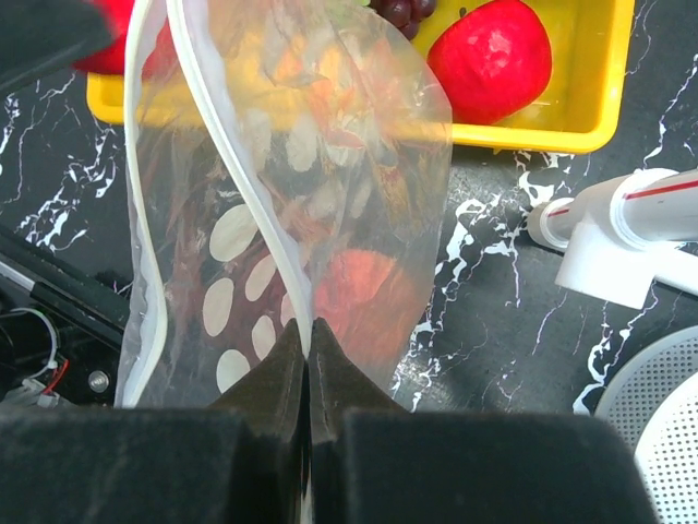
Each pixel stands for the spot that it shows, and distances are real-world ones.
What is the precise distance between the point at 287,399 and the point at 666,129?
1.276ft

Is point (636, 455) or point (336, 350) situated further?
point (636, 455)

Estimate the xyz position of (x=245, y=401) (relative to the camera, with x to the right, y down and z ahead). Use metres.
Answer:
(-0.018, 0.024, 0.081)

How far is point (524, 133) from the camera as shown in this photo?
1.026 feet

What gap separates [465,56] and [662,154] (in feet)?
0.572

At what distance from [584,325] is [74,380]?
444mm

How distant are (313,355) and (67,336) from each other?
405 mm

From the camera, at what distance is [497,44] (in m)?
0.300

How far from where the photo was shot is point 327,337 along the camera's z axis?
0.396 ft

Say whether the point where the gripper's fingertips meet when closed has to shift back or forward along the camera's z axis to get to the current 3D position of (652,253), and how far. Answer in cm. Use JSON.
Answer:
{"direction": "forward", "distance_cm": 6.1}

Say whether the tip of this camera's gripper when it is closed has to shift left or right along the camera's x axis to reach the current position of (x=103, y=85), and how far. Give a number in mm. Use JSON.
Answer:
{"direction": "left", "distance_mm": 174}

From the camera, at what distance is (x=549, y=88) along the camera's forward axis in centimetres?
36.7

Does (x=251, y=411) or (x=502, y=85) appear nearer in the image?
(x=251, y=411)

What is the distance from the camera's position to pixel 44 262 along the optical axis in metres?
0.428

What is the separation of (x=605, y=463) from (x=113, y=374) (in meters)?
0.458

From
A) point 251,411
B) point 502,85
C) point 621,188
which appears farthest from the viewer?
point 502,85

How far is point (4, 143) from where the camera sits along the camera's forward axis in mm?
423

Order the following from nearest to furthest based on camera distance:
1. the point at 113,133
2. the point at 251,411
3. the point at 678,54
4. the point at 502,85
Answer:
the point at 251,411
the point at 502,85
the point at 678,54
the point at 113,133

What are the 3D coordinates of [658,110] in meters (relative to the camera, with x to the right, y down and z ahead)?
(0.225, -0.110, 0.362)

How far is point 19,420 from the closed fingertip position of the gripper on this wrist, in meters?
0.117

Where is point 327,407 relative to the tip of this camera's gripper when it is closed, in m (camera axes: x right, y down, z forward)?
(0.010, 0.004, -0.070)

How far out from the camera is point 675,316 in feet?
1.206

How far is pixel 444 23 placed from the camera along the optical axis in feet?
1.222

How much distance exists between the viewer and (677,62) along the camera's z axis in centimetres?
36.0

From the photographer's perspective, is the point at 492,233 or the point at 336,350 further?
the point at 492,233

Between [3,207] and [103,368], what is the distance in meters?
0.183

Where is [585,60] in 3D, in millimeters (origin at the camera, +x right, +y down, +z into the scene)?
(162, -139, 339)
